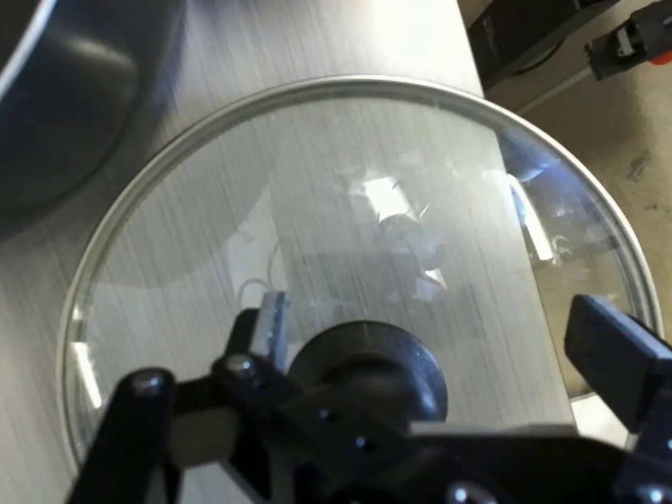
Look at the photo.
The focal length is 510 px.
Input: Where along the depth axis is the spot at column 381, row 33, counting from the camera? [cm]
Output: About 21.9 cm.
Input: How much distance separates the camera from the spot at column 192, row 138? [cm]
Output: About 21.6 cm.
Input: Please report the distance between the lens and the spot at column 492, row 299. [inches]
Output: About 8.6 in.
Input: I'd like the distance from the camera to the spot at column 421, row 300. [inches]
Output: About 8.6 in.
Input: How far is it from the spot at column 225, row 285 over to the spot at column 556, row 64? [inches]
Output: About 42.0 in.
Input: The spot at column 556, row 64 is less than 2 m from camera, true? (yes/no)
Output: Yes.
